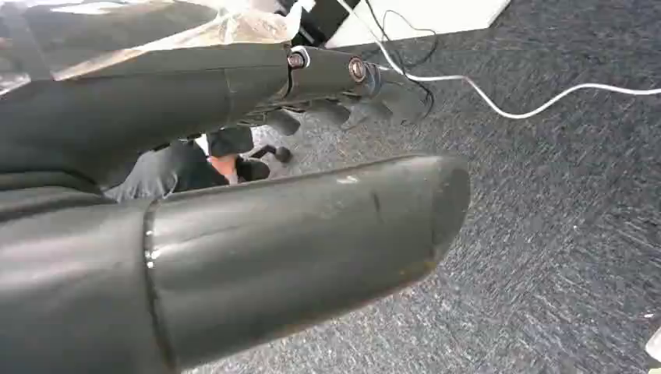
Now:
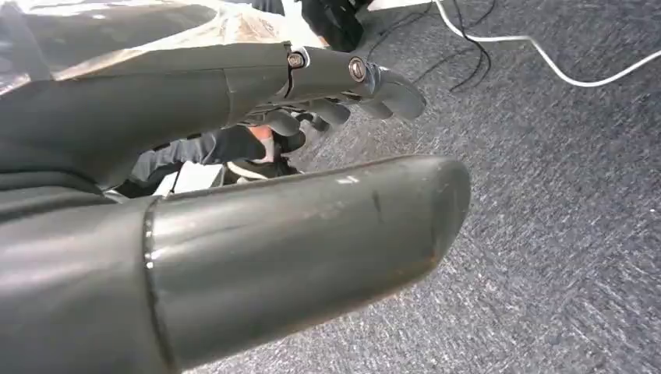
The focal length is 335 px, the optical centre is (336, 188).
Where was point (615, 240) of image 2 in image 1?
[548, 255]
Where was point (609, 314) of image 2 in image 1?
[547, 323]
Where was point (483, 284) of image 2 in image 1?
[439, 303]
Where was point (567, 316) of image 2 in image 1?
[512, 328]
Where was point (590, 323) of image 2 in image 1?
[532, 333]
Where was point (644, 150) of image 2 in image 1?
[565, 174]
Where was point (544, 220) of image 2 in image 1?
[488, 240]
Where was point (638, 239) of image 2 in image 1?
[565, 253]
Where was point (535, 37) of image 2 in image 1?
[470, 75]
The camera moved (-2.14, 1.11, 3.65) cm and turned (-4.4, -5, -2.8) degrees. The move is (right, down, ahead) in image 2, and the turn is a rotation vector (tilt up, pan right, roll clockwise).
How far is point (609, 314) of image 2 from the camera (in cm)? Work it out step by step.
In image 1: (547, 323)
Lens distortion: small
Without the rotation = (547, 323) rotated by (4.4, 5, 2.8) degrees = (576, 312)
Disparity in x = 576 - 609 = -33 px
Pixels from centre = 576 - 336 = 240 px
Depth = (focal length * move right - pixels from centre * move ahead) / disparity = (335 * (-2.14) - 240 * 3.65) / (-33) = (-716.9 - 876) / (-33) = -1592.9 / (-33) = 48.3 cm
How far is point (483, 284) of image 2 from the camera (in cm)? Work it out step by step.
In image 1: (439, 303)
Lens distortion: small
Without the rotation = (439, 303) rotated by (4.4, 5, 2.8) degrees = (464, 284)
Disparity in x = 464 - 483 = -19 px
Pixels from centre = 464 - 336 = 128 px
Depth = (focal length * move right - pixels from centre * move ahead) / disparity = (335 * (-2.14) - 128 * 3.65) / (-19) = (-716.9 - 467.2) / (-19) = -1184.1 / (-19) = 62.3 cm
